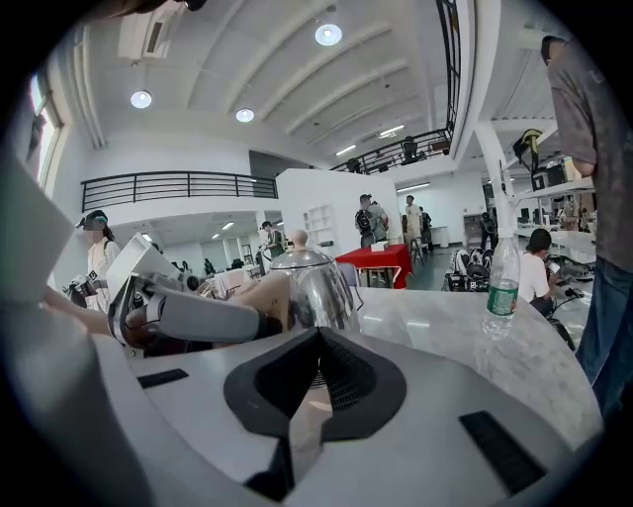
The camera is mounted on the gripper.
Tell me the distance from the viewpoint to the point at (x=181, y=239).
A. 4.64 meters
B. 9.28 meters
A. 4.64 meters
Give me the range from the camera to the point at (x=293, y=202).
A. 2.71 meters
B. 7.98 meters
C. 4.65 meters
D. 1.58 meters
C. 4.65 meters
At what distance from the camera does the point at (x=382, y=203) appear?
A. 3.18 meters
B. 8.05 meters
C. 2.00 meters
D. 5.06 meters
A. 3.18 meters
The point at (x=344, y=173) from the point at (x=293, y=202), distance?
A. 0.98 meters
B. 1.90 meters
B. 1.90 meters
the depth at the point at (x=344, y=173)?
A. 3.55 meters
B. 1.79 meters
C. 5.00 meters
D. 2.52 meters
A. 3.55 meters
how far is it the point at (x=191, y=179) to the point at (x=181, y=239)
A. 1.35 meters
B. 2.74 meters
B. 2.74 meters
